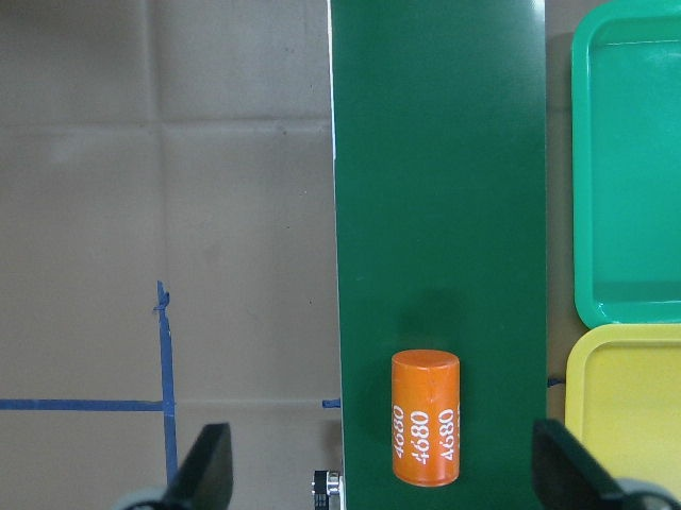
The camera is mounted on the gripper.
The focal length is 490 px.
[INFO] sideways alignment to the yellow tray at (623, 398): 9.0 inches to the right
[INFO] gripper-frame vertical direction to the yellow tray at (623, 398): down
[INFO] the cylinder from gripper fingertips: 6.7 inches
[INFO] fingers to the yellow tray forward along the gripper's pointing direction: 10.1 inches
